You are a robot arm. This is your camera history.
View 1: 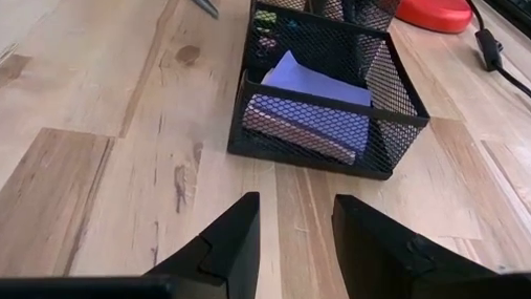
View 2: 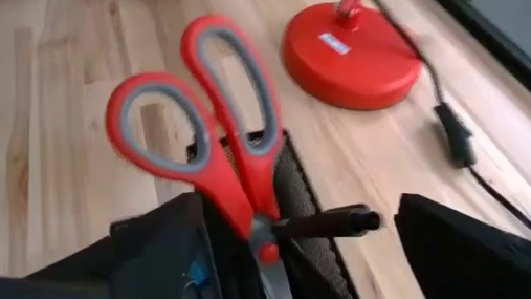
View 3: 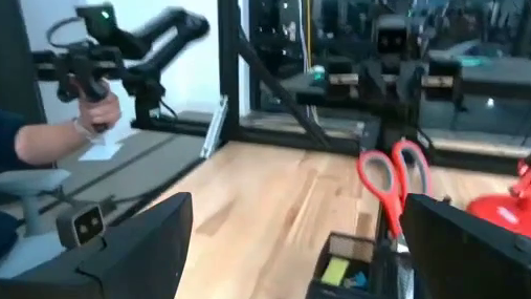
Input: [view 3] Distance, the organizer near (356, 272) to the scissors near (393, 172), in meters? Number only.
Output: 0.126
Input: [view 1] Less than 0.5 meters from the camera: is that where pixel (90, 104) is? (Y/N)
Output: Y.
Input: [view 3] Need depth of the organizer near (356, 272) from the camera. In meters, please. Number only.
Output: 0.392
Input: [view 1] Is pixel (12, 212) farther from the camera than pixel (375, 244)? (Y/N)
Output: Y.
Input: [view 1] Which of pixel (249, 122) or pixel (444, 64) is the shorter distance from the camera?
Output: pixel (249, 122)
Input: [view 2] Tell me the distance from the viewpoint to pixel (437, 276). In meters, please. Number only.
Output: 0.083
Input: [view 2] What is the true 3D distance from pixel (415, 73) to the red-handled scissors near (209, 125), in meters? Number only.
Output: 0.266
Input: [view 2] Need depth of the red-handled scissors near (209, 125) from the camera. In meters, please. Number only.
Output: 0.148
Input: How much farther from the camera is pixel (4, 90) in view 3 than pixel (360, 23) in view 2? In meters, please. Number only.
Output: 1.535
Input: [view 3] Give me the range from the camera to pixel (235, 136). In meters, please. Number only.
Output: 0.804
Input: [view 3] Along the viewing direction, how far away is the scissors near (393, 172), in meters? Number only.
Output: 0.357
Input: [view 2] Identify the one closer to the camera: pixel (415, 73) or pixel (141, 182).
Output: pixel (141, 182)
